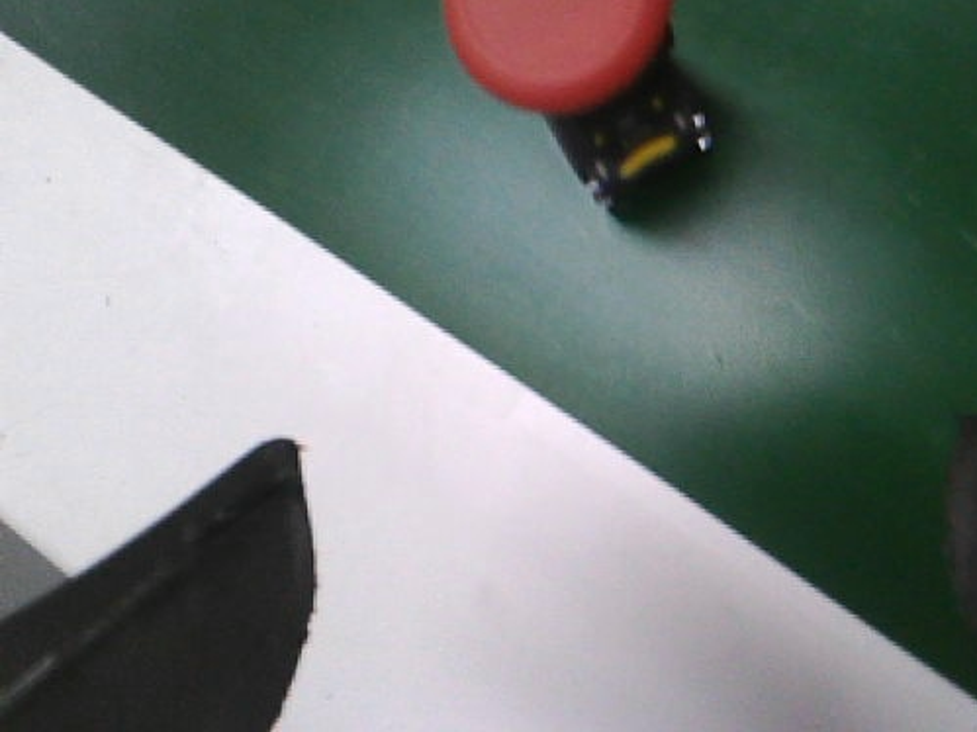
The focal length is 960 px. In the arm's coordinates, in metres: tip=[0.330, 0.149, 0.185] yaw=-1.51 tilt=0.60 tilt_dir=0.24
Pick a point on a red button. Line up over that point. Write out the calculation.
Red button: pixel (568, 8)
Going straight down, the gripper lands at: (699, 487)
Error right in the picture ≈ -0.012 m
Error up in the picture ≈ 0.073 m
Picture right, in the arm's axes = (cos(yaw), sin(yaw)) = (cos(-1.51), sin(-1.51)) = (0.061, -0.998)
Picture up, in the arm's axes = (-sin(yaw), cos(yaw)) = (0.998, 0.061)
Move = error right · picture right + error up · picture up = -0.012 · (0.061, -0.998) + 0.073 · (0.998, 0.061) = (0.072, 0.016) m
Goal = tip + move = (0.330, 0.149) + (0.072, 0.016) = (0.402, 0.165) m
Length of the move = √(0.072² + 0.016²) = 0.074 m
Lined up already (within 0.02 m)? 0.074 ≥ 0.02, so no
